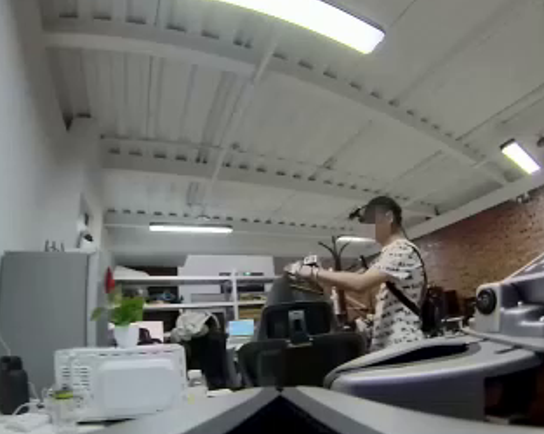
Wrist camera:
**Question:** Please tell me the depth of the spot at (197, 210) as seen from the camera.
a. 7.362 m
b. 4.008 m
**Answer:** b

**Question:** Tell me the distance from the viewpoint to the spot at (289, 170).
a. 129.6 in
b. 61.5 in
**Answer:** a

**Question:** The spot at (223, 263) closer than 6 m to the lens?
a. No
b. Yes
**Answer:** b

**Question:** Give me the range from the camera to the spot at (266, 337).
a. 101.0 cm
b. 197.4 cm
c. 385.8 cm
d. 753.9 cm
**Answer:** a

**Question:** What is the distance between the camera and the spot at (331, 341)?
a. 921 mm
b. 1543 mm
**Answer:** a

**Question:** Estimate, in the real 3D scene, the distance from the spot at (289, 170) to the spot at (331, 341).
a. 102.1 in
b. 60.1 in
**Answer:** a

